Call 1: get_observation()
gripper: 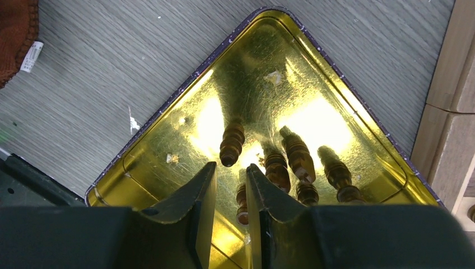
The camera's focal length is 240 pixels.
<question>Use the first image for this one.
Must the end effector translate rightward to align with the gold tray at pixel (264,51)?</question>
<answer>yep</answer>
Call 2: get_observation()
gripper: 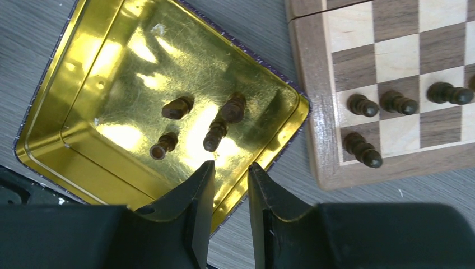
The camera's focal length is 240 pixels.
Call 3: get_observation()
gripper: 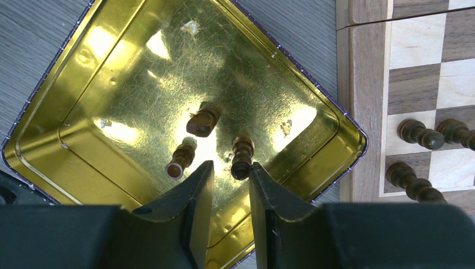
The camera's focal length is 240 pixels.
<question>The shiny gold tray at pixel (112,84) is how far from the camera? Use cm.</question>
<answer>18.6</answer>
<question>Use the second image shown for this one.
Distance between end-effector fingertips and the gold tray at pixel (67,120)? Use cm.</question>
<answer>17.5</answer>
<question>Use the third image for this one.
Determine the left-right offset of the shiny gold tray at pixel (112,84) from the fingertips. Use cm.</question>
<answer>9.1 to the left</answer>
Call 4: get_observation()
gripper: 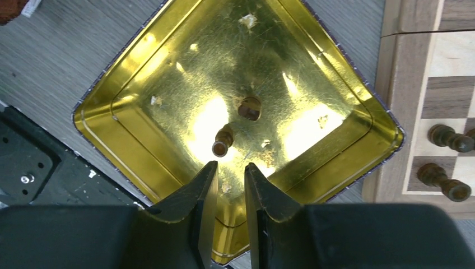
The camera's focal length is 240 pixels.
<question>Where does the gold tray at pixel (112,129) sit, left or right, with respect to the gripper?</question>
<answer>left</answer>
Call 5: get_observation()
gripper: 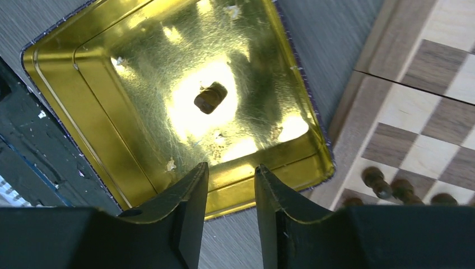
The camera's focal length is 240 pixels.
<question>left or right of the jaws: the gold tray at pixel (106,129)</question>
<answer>left</answer>
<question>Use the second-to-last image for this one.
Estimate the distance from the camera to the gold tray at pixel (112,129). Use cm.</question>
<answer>20.4</answer>
